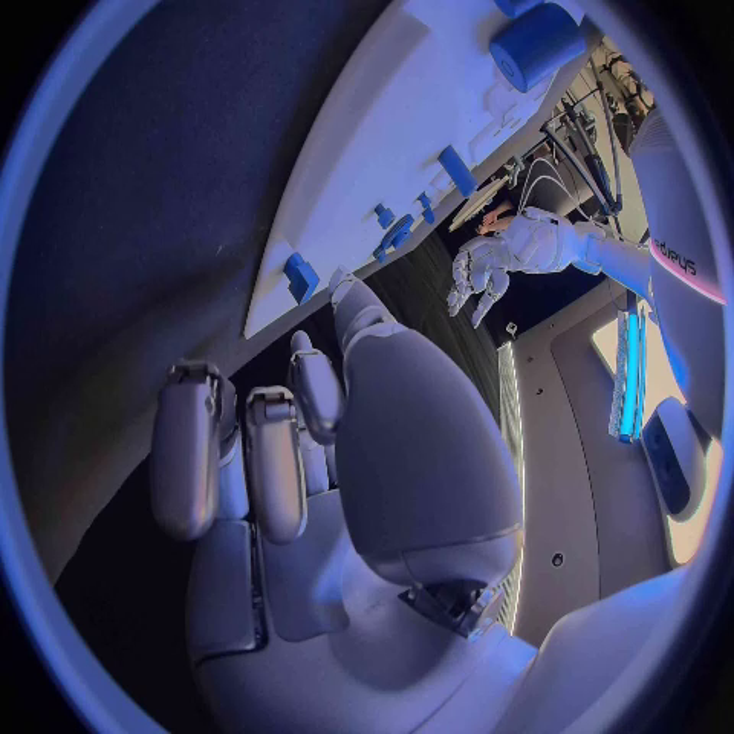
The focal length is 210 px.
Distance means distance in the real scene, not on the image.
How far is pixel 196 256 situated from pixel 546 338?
3.170 m

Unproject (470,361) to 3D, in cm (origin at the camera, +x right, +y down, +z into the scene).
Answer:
(94.3, -4.0, 165.7)

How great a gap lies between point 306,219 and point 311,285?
0.044 m

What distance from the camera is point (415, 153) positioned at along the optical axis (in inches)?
3.93

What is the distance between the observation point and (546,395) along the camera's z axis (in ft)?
5.165

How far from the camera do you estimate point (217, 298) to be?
10.6cm

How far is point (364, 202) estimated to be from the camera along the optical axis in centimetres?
11.9

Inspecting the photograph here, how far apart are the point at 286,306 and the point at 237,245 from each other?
148 millimetres

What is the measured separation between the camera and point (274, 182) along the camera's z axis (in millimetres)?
76

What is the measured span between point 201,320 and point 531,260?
465 mm

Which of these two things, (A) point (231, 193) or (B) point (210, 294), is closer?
(A) point (231, 193)

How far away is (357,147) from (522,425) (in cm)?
222.7

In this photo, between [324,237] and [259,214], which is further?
[324,237]

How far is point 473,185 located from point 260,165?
146mm

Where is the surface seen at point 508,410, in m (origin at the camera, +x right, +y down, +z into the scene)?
(1.548, 0.367, 1.846)

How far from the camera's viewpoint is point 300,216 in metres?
0.089

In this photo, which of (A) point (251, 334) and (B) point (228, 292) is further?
(A) point (251, 334)

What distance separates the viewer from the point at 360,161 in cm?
7.6

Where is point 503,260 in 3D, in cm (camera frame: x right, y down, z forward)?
(26.6, -16.0, 31.4)

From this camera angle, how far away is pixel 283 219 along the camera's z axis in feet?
0.306

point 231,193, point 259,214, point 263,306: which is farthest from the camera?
point 263,306

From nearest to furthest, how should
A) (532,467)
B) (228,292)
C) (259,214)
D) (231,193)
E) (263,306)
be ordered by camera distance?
(231,193) < (259,214) < (228,292) < (263,306) < (532,467)

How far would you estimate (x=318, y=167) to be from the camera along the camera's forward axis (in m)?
0.072
